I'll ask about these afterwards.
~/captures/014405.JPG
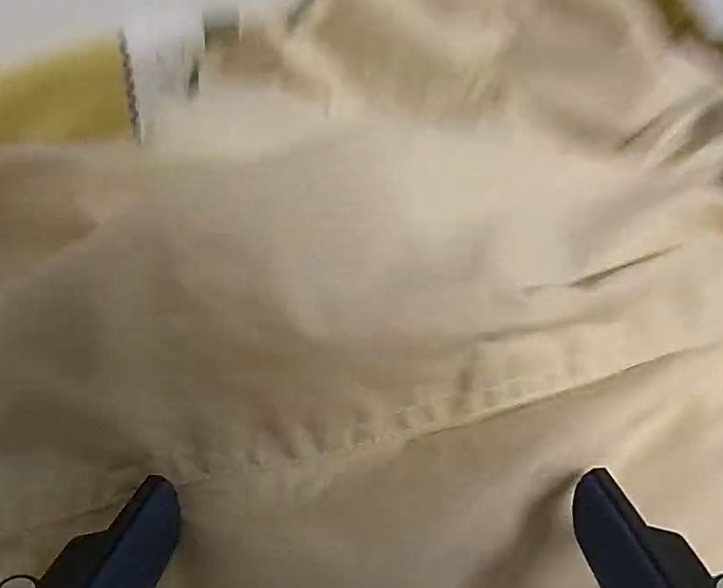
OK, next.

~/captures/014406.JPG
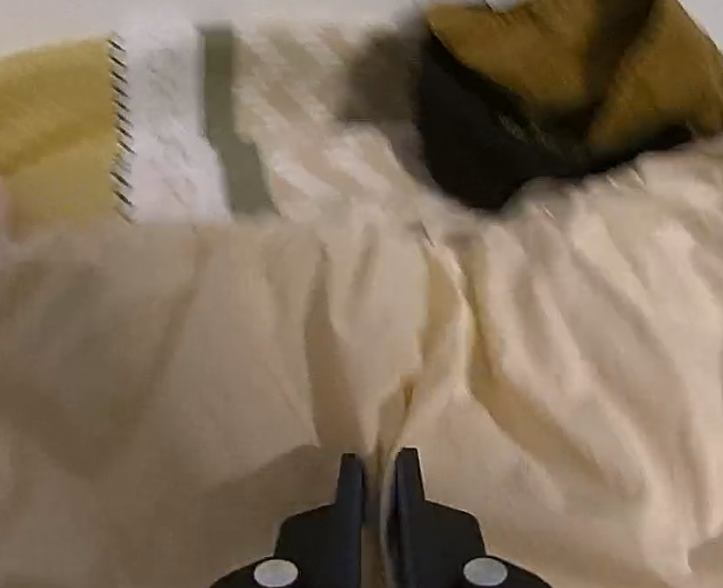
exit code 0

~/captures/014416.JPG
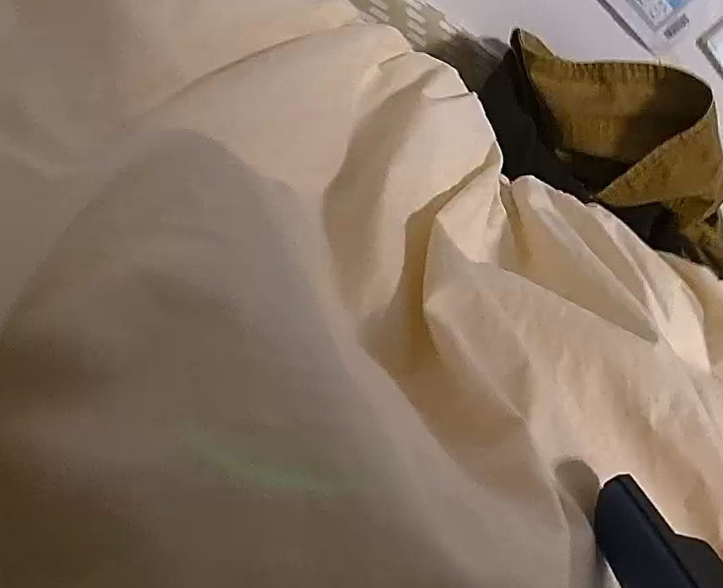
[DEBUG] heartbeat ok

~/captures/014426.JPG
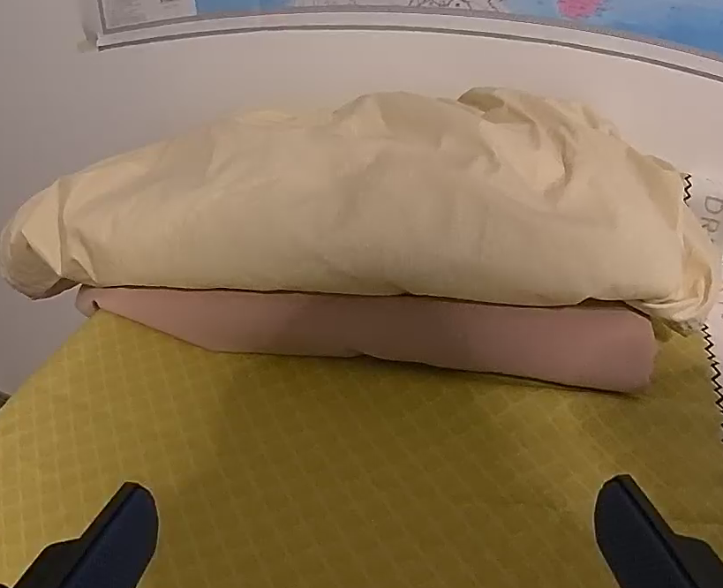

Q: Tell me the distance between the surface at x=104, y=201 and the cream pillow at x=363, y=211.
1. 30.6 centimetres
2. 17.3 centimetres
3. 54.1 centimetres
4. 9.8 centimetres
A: 2
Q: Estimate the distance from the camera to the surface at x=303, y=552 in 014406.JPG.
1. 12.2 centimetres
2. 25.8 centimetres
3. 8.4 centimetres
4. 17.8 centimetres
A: 3
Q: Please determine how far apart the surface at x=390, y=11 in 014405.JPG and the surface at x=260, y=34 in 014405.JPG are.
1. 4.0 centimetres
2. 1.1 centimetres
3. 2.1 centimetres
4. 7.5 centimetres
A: 4
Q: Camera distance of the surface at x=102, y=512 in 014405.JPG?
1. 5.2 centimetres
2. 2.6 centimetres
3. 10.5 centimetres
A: 3
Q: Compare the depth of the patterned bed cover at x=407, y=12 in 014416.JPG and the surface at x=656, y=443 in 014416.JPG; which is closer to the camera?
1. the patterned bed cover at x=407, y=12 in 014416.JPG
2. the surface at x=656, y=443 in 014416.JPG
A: 2
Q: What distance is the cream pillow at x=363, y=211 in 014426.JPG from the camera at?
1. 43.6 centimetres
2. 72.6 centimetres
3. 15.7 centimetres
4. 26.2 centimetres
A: 4
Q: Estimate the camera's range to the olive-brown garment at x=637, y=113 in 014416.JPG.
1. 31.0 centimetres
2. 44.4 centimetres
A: 1
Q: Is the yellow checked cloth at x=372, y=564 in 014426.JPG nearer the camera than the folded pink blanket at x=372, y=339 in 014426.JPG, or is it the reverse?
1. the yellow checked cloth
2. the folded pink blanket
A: 1
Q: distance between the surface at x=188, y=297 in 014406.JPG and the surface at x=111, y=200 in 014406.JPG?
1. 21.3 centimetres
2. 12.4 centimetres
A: 2
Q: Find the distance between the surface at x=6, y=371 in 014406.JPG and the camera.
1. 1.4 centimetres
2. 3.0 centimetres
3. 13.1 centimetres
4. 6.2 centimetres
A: 3
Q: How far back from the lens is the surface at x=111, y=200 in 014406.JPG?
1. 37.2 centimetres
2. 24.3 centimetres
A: 2
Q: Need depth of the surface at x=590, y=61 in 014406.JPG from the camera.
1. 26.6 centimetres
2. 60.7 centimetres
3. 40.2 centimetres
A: 1
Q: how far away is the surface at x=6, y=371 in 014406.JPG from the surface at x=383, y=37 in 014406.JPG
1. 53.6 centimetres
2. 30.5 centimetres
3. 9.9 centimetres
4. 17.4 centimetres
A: 2
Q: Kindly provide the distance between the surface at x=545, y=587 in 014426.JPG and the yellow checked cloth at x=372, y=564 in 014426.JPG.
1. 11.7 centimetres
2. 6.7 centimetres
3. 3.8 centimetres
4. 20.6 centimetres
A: 2
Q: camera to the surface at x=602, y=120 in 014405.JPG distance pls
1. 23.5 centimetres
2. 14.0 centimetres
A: 1
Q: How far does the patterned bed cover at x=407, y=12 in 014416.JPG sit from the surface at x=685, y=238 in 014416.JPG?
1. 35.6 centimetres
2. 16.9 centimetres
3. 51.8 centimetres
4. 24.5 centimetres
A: 4
